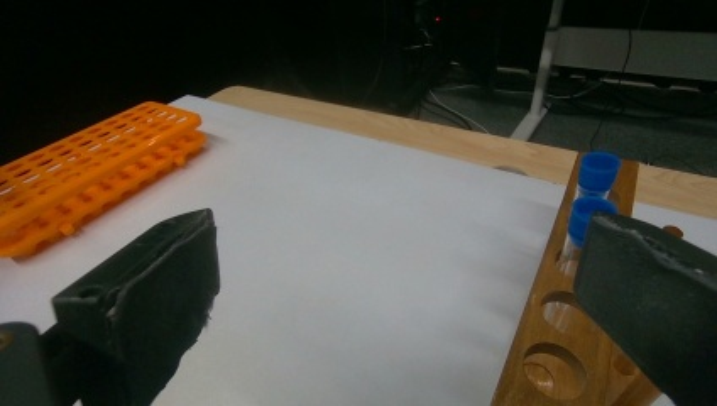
| pixel <379, 78> distance from viewpoint | 1594 millimeters |
| viewer distance to the wooden rack near <550, 339> | 150 millimeters |
| distance from the wooden rack near <550, 339> to pixel <151, 349> | 148 millimeters |
| additional distance pixel <208, 193> beyond pixel <452, 219> | 75 millimeters |
| pixel <323, 60> depth from viewpoint | 1597 millimeters |
| pixel <607, 158> depth | 175 millimeters |
| pixel <323, 60>–pixel <208, 193> distance | 1337 millimeters |
